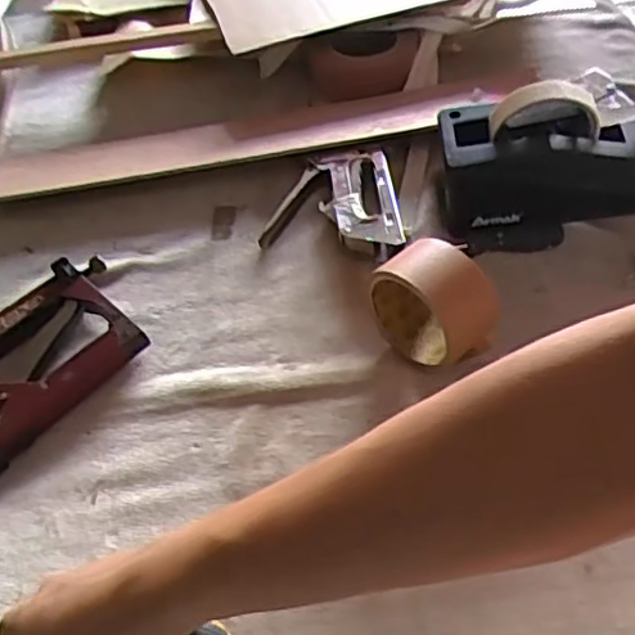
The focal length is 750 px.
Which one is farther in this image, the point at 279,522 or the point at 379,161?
the point at 379,161

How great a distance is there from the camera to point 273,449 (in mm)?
537

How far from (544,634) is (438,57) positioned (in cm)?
62.3

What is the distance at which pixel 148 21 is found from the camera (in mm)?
931

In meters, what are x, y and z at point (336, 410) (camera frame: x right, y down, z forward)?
(0.014, 0.070, 0.561)

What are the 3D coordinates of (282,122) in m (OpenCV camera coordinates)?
(-0.037, -0.202, 0.770)

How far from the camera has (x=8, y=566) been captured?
50.2 cm

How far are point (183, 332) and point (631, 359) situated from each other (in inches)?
16.50

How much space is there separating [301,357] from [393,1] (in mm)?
929

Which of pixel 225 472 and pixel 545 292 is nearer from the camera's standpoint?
pixel 225 472

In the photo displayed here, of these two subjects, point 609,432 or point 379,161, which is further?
point 379,161

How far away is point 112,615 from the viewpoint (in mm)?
328

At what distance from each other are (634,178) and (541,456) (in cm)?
41.0

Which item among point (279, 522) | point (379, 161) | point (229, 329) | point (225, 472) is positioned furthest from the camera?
point (379, 161)

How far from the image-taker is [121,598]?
12.90 inches

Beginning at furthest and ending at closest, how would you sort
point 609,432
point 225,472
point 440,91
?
point 440,91 > point 225,472 > point 609,432

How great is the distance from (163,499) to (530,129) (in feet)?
1.32

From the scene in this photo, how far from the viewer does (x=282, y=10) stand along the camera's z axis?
83.4 cm

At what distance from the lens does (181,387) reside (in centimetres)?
58.0

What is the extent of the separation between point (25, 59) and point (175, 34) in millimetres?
178

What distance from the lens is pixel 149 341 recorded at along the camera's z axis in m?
0.61

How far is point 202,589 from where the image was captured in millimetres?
321

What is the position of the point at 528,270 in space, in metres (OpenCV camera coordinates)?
(0.182, -0.040, 0.642)
